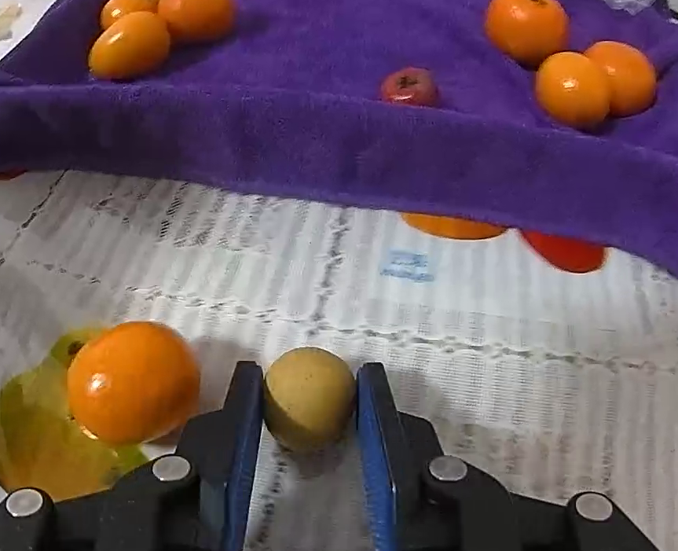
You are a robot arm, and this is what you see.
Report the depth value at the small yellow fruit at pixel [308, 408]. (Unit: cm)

10.5

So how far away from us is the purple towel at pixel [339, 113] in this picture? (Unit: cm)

14.6

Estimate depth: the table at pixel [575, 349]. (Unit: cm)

13.9

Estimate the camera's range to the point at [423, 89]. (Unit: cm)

17.3

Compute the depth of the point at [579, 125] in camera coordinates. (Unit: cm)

18.1

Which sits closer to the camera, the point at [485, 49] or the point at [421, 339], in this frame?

point at [421, 339]

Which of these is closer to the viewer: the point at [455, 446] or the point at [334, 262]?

point at [455, 446]

